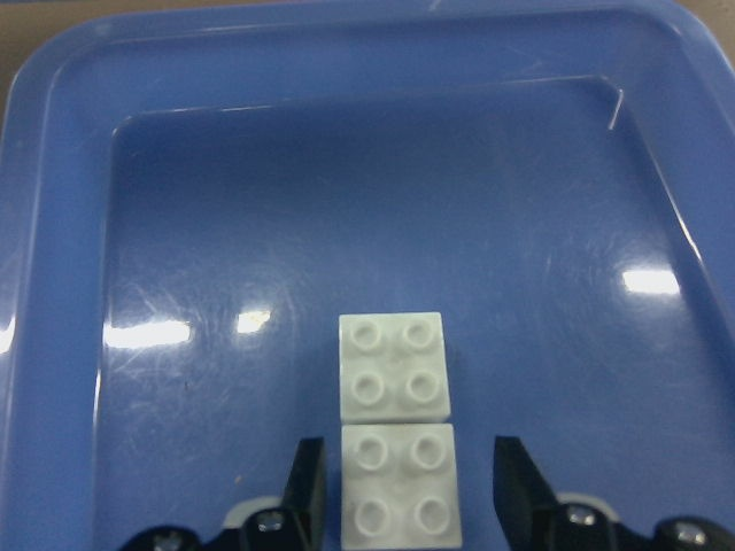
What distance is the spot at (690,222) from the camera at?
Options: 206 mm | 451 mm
206 mm
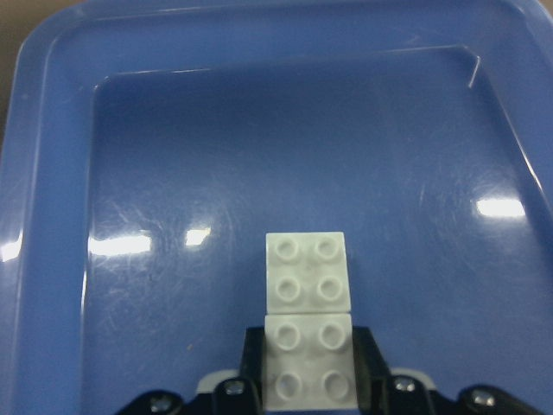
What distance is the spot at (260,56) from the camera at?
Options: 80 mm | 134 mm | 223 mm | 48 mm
223 mm
